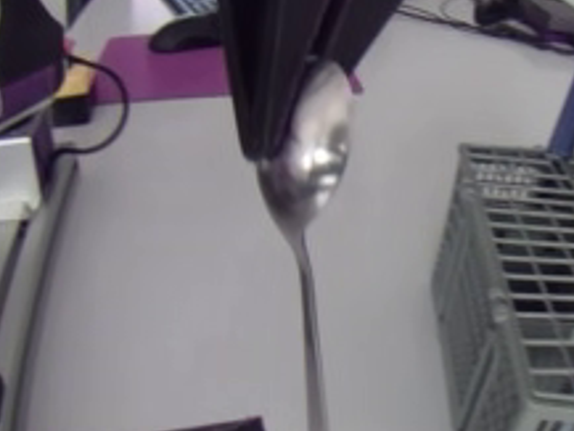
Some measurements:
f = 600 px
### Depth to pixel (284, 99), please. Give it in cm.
12.9

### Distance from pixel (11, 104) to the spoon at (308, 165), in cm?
36.9

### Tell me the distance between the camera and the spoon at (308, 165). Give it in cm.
13.1

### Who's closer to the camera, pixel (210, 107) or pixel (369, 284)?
pixel (369, 284)

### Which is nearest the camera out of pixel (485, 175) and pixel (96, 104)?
pixel (485, 175)

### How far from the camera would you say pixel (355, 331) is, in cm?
41.0

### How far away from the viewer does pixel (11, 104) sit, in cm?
42.0

